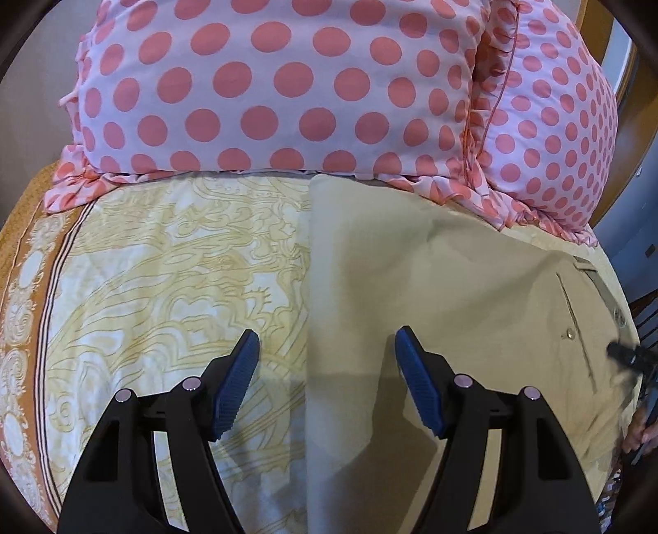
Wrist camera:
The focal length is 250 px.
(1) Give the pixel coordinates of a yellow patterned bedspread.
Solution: column 173, row 279
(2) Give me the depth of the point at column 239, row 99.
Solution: about 14.7 centimetres
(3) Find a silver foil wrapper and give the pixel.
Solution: I can't find the silver foil wrapper in this picture.
